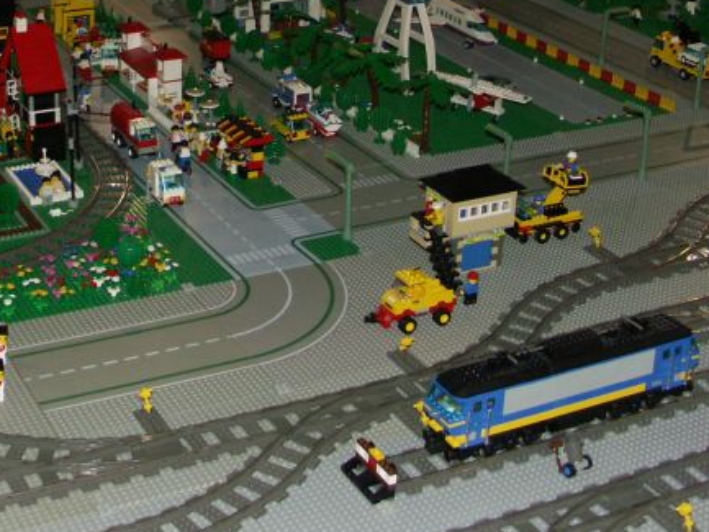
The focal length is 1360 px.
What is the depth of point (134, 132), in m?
2.158
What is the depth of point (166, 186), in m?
1.970
